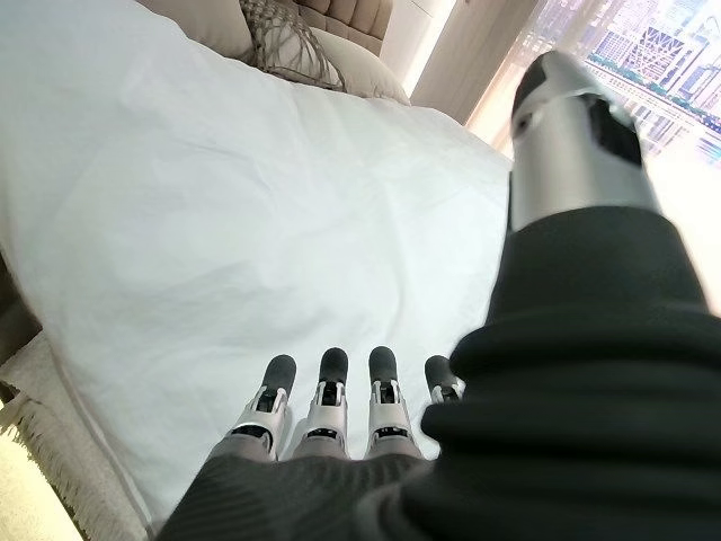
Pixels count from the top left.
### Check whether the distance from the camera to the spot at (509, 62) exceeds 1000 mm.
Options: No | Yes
Yes

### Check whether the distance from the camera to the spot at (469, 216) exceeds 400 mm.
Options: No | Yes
Yes

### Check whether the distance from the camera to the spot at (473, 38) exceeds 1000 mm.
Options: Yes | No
Yes

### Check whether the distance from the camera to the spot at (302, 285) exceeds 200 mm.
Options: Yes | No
Yes

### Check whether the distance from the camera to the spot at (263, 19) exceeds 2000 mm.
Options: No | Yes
No

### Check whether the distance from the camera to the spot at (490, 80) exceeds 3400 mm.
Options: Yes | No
No

